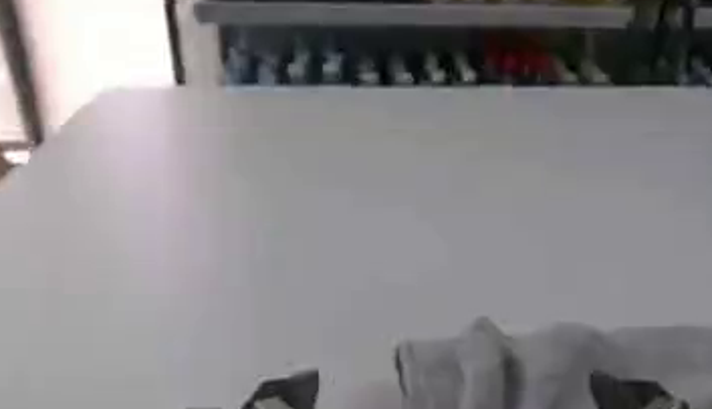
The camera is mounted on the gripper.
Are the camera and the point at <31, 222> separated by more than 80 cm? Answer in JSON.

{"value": false}

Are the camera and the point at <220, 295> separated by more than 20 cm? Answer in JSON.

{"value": true}

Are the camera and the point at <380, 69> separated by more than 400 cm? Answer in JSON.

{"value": false}

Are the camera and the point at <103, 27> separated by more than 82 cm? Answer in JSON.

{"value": true}

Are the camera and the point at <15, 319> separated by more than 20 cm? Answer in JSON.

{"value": true}

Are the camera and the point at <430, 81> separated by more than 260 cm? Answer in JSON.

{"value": false}

